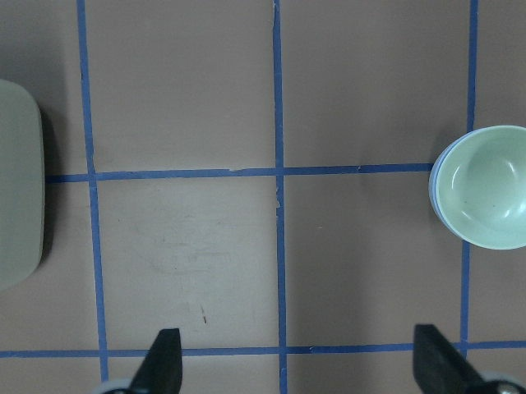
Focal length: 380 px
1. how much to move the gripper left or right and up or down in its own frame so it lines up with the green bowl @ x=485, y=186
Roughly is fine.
right by 27cm / up by 4cm
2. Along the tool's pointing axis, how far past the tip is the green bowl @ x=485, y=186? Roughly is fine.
33cm
